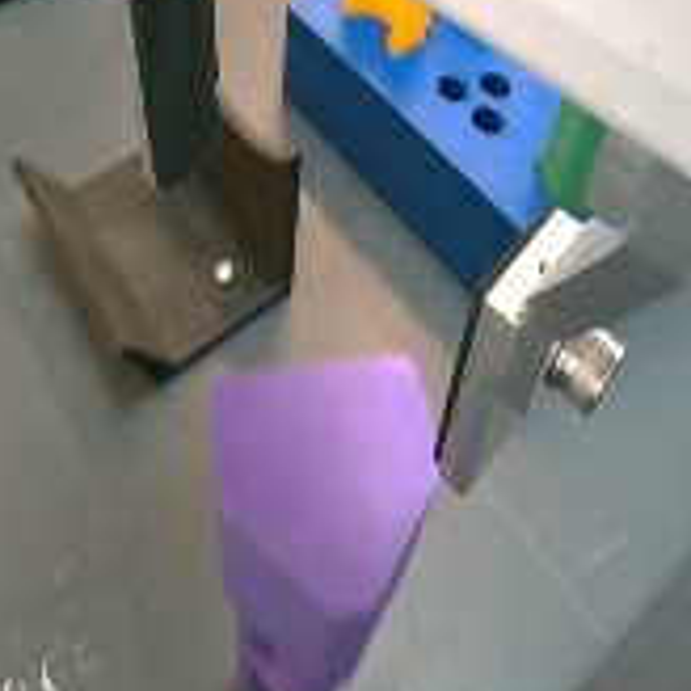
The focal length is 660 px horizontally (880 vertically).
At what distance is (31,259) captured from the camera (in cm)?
36.1

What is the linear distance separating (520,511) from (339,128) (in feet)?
0.692

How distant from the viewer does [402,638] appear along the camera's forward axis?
288 millimetres

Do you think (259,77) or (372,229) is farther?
(259,77)

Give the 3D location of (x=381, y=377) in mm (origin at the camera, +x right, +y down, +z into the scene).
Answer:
(9, 6, 165)

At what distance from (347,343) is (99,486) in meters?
0.142

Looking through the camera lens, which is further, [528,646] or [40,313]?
[40,313]

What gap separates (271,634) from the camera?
0.159m

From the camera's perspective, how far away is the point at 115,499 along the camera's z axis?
299 mm

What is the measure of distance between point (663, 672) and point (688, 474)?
0.105 metres

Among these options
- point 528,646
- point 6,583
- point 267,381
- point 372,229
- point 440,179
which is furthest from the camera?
point 372,229

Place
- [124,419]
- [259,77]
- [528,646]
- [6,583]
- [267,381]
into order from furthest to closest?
[259,77] > [124,419] > [528,646] > [6,583] > [267,381]

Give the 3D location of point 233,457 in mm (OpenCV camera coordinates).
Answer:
(-26, 19, 149)

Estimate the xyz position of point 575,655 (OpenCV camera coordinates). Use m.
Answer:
(0.102, 0.104, 0.296)

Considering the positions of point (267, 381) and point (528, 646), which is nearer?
point (267, 381)

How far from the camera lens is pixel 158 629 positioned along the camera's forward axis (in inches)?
10.77

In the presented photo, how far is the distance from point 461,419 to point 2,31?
44.9cm

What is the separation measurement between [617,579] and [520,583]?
0.155 feet

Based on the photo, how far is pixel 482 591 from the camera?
304 mm

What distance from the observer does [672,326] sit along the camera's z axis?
0.399 metres

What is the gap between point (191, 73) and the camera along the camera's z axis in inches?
5.86

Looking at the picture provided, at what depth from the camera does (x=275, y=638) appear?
0.522ft

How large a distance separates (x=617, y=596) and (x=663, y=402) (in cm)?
9.8
